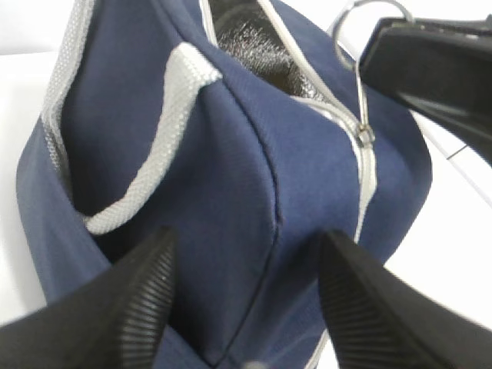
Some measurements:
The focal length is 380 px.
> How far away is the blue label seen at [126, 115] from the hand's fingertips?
There isn't a blue label in this view.
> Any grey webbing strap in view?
Yes.
